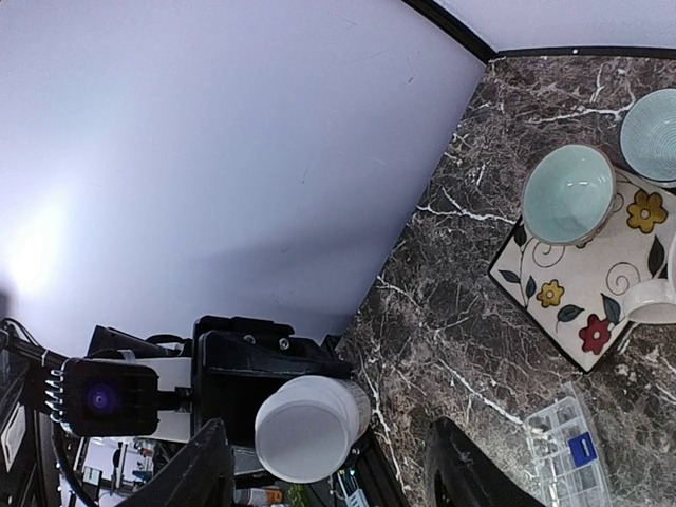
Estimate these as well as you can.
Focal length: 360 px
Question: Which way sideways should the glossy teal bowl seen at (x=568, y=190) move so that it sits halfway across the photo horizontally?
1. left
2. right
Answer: 1.

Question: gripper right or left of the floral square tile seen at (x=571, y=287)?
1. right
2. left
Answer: 2.

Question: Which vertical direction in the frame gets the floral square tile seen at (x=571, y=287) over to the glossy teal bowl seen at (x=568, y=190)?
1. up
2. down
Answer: 1.

